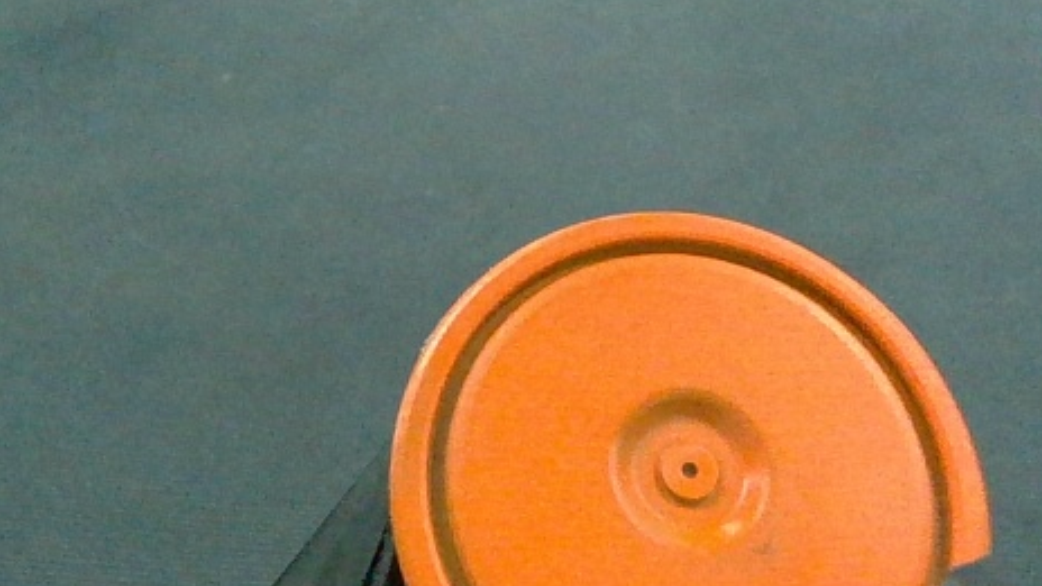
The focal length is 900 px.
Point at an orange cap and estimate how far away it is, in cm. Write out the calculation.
Location: (688, 490)
Edge pixels: (391, 496), (982, 485)
Size in pixels = sqrt((982 - 391)**2 + (496 - 485)**2) = 591 px
True size ~ 4.5 cm
Distance from the camera = focal length * true size / size in pixels = 900 * 4.5 / 591 = 6.9 cm
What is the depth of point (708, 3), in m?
0.637
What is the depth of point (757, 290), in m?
0.072
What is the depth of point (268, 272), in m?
0.415
